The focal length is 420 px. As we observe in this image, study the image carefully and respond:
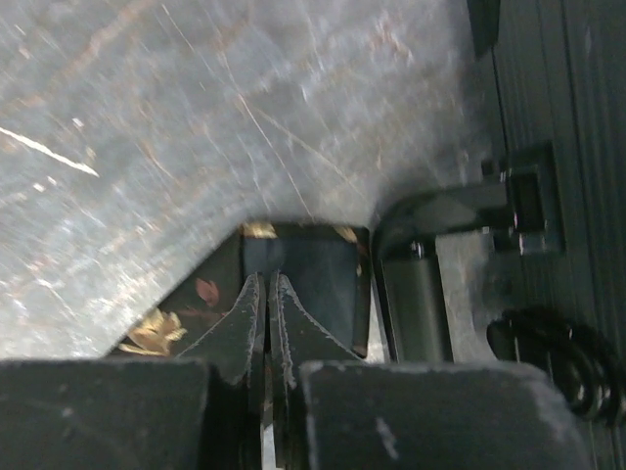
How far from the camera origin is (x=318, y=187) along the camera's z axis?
0.19 metres

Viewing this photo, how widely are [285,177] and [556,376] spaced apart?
12.6 cm

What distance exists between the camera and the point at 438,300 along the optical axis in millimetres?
178

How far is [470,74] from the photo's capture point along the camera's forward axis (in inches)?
7.57

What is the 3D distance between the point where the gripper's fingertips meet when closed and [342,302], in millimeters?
50

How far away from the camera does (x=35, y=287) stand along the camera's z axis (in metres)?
0.19

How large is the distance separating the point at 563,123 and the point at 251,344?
118mm

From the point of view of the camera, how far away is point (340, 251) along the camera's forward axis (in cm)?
18.6

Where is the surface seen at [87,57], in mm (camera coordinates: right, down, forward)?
(-101, -80, 180)

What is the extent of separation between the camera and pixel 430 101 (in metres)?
0.19

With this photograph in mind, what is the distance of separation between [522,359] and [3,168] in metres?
0.24

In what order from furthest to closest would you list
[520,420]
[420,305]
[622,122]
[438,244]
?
[438,244], [420,305], [622,122], [520,420]

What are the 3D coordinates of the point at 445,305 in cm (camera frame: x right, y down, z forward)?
(6.0, 3.2, 20.1)

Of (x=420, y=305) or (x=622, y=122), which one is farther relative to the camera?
(x=420, y=305)

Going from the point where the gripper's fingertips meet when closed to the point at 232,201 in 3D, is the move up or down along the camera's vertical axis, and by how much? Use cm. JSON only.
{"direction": "up", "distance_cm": 3.3}

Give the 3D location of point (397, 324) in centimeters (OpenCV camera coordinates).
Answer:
(3.5, 3.8, 18.3)

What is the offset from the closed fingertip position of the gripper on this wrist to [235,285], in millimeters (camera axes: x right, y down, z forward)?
(-19, 5, 37)

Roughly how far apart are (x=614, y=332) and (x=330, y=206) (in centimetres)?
11.0

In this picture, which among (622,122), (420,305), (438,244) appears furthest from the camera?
(438,244)

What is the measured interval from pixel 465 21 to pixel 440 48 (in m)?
0.01

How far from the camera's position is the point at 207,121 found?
18.6 centimetres

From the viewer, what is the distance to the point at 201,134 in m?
0.19

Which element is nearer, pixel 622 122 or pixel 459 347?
pixel 622 122

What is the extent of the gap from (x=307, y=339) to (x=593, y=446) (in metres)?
0.13

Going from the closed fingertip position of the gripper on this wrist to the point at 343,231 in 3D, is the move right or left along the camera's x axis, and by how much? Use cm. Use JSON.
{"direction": "right", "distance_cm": 2.9}

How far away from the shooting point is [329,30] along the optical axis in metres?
0.19
